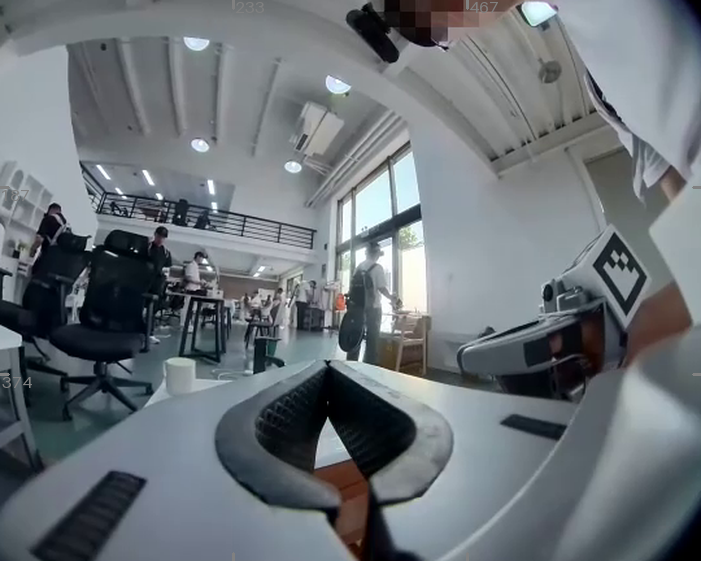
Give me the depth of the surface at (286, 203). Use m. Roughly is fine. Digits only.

7.5

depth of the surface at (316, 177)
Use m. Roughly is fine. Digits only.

7.8

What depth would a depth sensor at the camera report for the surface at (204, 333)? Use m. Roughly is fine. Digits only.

3.4

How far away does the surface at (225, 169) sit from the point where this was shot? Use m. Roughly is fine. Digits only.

5.9

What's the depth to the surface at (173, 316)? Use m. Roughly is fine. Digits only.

4.1

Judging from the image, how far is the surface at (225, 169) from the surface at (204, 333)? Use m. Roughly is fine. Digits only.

6.2

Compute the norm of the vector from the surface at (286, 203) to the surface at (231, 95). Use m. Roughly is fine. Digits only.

4.5

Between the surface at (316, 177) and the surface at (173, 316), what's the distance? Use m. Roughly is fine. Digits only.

7.6

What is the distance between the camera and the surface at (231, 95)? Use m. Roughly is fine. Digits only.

3.8

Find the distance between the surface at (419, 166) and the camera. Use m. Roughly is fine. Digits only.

3.7

